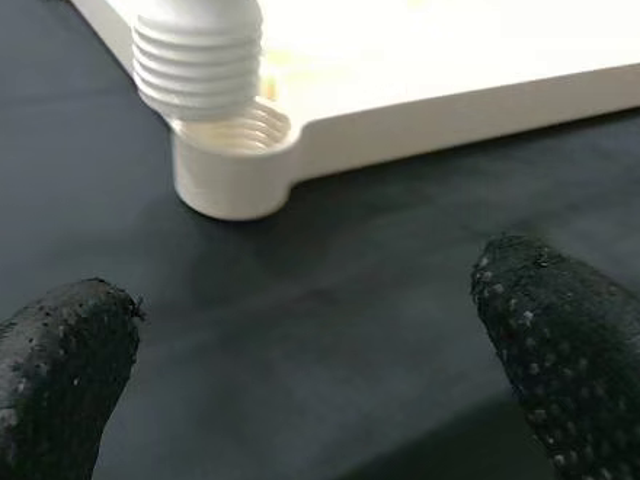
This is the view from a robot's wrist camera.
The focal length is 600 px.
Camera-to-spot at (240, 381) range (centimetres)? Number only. 20.4
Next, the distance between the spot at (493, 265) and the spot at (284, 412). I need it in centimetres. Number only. 12.0
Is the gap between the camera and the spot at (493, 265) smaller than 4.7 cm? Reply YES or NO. NO
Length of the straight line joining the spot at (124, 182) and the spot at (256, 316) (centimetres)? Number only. 11.0
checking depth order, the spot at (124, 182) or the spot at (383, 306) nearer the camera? spot at (383, 306)
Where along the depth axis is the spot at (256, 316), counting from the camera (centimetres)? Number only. 23.0
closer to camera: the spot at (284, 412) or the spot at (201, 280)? spot at (284, 412)
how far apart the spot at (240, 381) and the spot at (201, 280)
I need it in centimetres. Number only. 5.4
